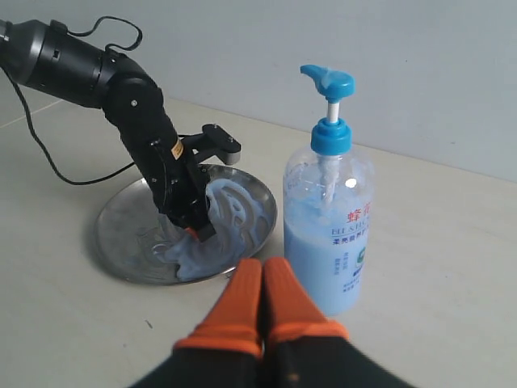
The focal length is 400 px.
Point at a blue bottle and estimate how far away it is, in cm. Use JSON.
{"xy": [327, 227], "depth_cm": 37.3}
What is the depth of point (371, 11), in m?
0.616
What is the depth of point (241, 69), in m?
0.816
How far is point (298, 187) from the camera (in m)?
0.380
